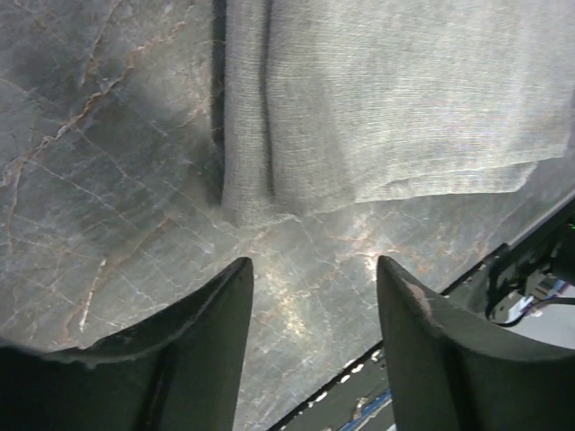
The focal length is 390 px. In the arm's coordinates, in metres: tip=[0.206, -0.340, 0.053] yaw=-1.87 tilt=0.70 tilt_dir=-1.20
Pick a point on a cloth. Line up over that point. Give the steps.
Cloth: pixel (397, 98)
Where the gripper would land: (263, 223)
Offset right in the image: about 0.077 m
Offset up in the image: about 0.050 m
Image right, in the arm's axes = (cos(yaw), sin(yaw)) = (cos(-1.87), sin(-1.87)) = (-0.295, -0.956)
Image up, in the arm's axes = (-sin(yaw), cos(yaw)) = (0.956, -0.295)
Move = offset right * image right + offset up * image up = 0.077 * (-0.295, -0.956) + 0.050 * (0.956, -0.295) = (0.025, -0.088) m
Goal = tip + move = (0.206, -0.340) + (0.025, -0.088) = (0.231, -0.428) m
Length of the move = sqrt(0.025^2 + (-0.088)^2) = 0.091 m
Lined up before the move (within 0.02 m)? 0.091 >= 0.02, so no
